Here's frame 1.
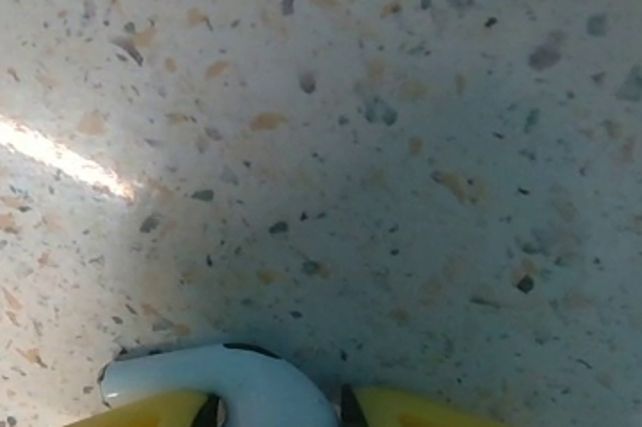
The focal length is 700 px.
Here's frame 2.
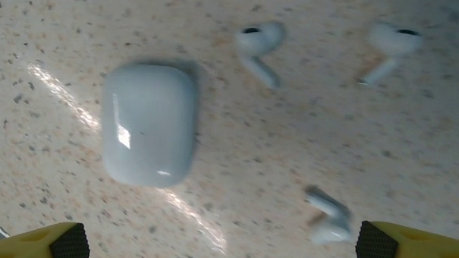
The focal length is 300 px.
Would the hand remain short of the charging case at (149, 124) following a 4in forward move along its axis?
No.
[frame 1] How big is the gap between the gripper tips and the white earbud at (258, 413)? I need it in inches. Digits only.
0.4
